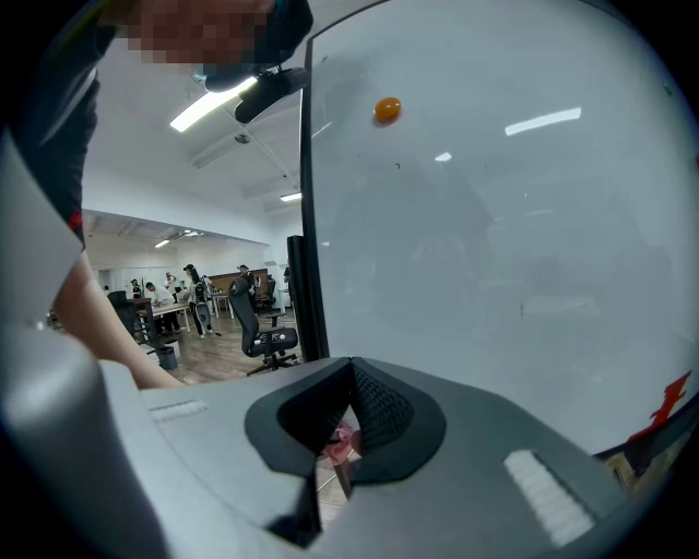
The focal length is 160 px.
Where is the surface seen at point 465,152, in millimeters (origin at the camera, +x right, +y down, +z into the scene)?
(106, -116, 111)

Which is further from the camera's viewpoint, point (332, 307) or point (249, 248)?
point (249, 248)

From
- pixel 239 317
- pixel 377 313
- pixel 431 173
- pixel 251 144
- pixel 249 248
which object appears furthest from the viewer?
pixel 249 248

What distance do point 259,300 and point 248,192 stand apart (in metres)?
3.04

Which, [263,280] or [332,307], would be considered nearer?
[332,307]

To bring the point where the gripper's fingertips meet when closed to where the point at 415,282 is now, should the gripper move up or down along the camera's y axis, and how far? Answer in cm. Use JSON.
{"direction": "up", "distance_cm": 4.9}

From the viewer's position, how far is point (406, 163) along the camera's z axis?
0.14 metres

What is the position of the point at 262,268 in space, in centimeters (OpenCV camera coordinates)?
(-261.7, -31.5, 457.0)

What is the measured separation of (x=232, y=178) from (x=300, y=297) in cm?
433.3

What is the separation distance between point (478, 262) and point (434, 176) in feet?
0.29

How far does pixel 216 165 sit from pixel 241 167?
51.3 centimetres

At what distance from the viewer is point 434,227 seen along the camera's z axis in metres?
0.14

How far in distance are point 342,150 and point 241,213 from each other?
14.906 ft

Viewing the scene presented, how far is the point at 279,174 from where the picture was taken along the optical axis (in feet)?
10.23

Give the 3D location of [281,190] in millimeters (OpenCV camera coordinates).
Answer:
(-1660, -2116, 3511)

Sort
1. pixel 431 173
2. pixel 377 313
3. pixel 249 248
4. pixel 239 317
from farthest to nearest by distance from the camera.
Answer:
pixel 249 248 → pixel 239 317 → pixel 377 313 → pixel 431 173

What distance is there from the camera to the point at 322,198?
19.2 cm

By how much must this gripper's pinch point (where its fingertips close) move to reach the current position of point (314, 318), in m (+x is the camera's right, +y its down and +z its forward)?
(-0.041, -0.001, 0.103)

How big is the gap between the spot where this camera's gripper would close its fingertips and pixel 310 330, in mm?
115

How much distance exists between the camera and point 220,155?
203.0cm

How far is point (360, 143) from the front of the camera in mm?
159

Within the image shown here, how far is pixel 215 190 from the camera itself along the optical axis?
2679 millimetres

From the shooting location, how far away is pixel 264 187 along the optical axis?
3.44 meters

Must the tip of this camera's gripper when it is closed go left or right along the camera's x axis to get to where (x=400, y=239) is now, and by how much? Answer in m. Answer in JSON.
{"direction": "right", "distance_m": 0.056}

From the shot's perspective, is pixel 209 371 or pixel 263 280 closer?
pixel 209 371

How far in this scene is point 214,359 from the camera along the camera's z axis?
2.03 m

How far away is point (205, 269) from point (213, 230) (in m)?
2.78
